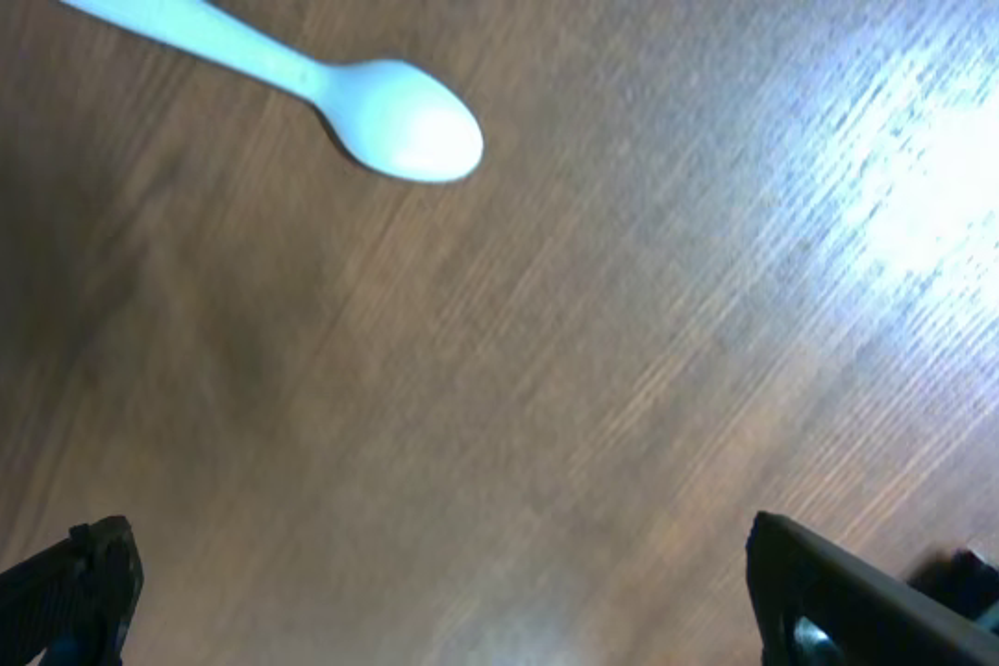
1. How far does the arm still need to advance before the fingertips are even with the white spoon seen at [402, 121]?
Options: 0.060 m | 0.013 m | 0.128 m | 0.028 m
0.128 m
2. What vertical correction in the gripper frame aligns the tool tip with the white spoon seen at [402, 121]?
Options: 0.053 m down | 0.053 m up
0.053 m up
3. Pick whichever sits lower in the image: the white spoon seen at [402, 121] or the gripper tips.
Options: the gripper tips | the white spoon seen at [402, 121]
the gripper tips
